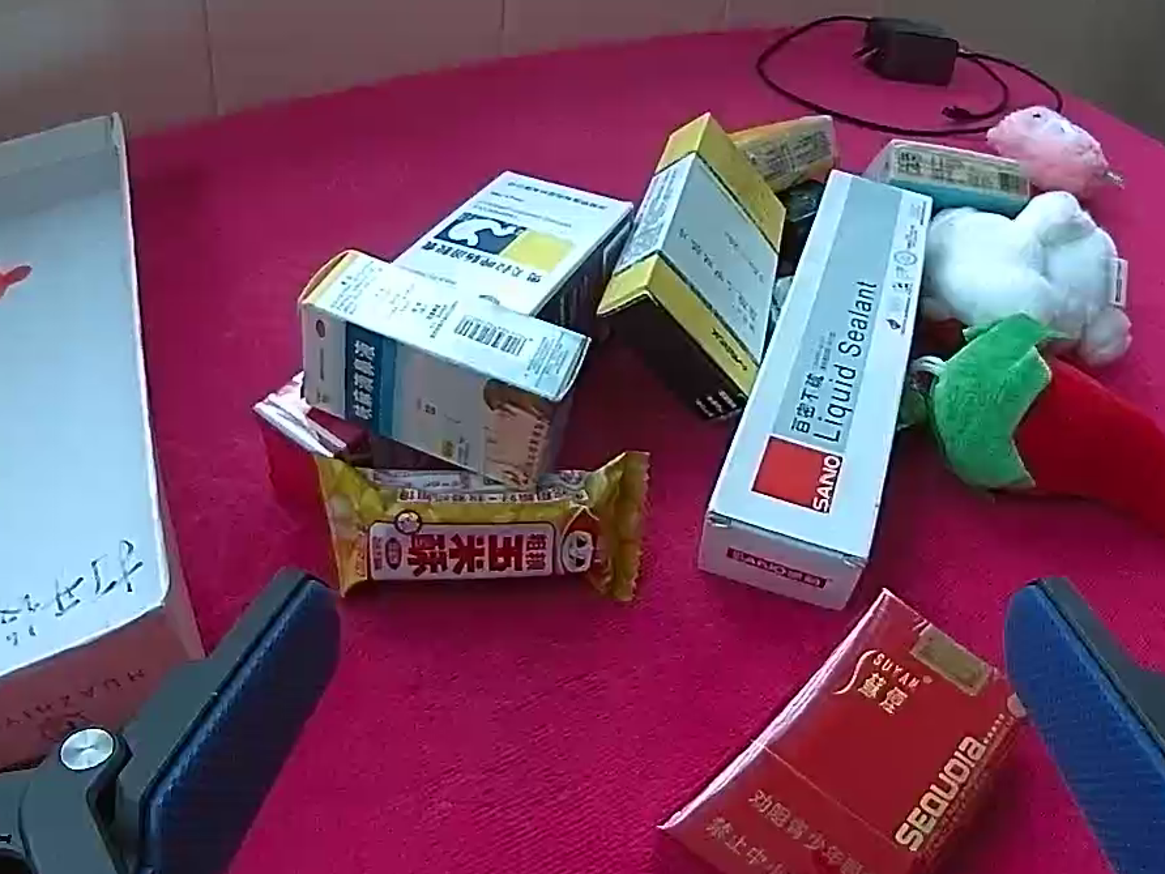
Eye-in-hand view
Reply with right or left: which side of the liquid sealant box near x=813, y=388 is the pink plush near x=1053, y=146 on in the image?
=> right
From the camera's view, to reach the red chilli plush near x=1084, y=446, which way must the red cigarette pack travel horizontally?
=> right
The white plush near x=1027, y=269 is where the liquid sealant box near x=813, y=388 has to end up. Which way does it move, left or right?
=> right
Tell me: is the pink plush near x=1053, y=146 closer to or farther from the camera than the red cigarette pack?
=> farther
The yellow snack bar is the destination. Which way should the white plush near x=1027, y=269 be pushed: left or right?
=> left
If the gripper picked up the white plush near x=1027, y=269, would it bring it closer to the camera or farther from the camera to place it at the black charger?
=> farther
